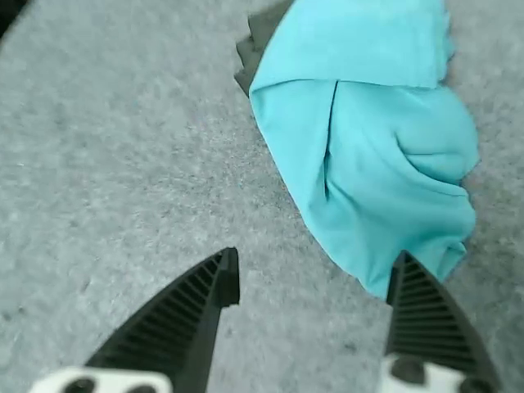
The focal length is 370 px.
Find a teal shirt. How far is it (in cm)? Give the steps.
Pixel: (369, 132)
Opposite edges: (276, 164), (471, 117)
Size in the image = √((471 − 276)² + (164 − 117)²) = 201 px
Actual size ≈ 14.0 cm
Distance from the camera = focal length × actual size / size in the image = 370 × 14.0 / 201 = 25.8 cm
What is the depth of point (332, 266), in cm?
28.0
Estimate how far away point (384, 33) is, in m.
0.239
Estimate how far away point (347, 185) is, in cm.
26.0
